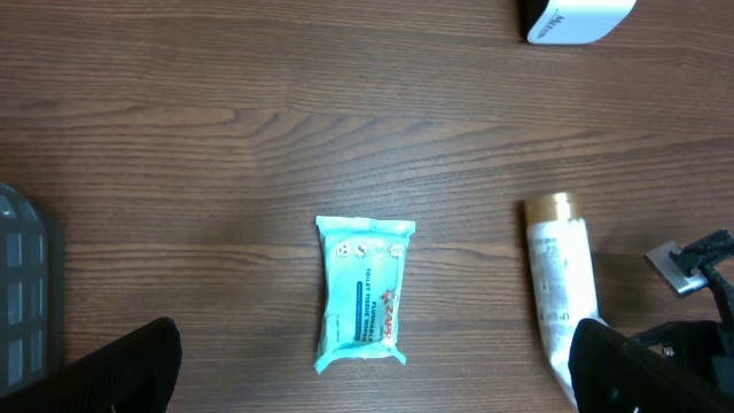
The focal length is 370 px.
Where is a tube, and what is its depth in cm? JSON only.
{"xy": [559, 252], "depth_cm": 32.3}
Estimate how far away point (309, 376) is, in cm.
32.7
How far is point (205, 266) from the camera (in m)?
0.322
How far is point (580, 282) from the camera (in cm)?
32.3
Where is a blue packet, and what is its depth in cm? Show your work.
Location: (362, 241)
Opposite edges: (364, 358), (365, 218)
Size in pixels = √((365 - 364)² + (358 - 218)²) = 140 px
Actual size ≈ 11.8 cm
Distance = focal length × actual size / size in pixels = 370 × 11.8 / 140 = 31.2 cm
